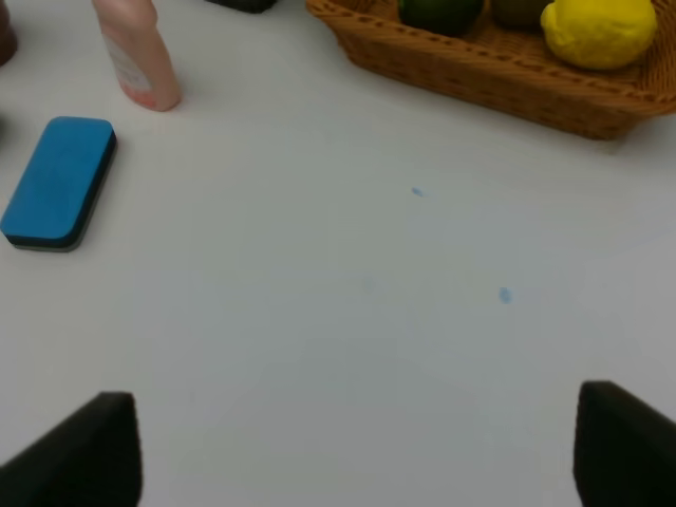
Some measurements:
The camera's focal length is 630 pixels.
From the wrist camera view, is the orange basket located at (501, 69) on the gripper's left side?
no
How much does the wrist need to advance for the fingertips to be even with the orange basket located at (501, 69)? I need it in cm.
36.3
